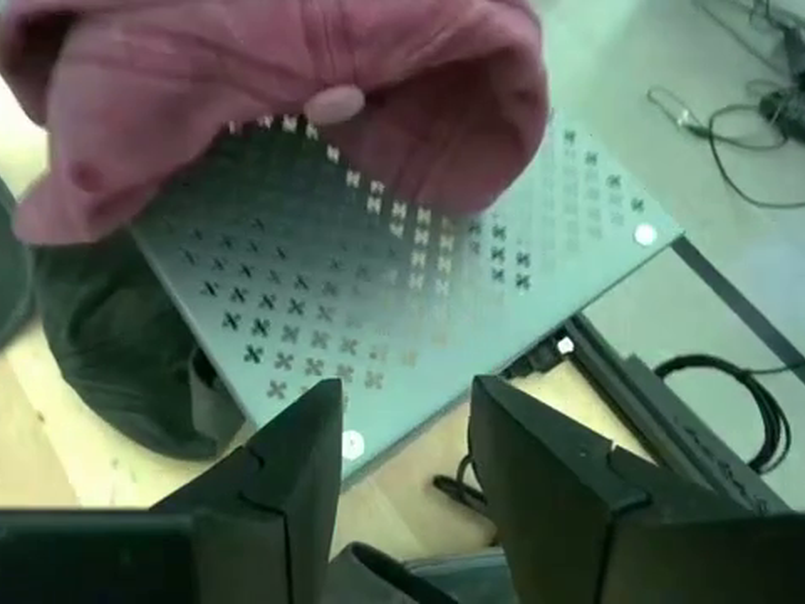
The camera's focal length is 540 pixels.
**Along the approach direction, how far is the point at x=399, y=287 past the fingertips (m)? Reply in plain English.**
Moving straight along its axis, the tool tip reaches the level of the point at x=399, y=287 after 0.113 m.

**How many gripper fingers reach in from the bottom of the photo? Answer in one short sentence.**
There are two gripper fingers.

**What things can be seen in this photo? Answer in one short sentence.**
A pink cap, a perforated metal panel, a dark green fabric item, black cables and two black gripper fingers are in view.

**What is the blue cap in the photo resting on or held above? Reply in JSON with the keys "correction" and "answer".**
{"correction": "The cap is pink, not blue.", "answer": "a metal panel with cross-shaped holes"}

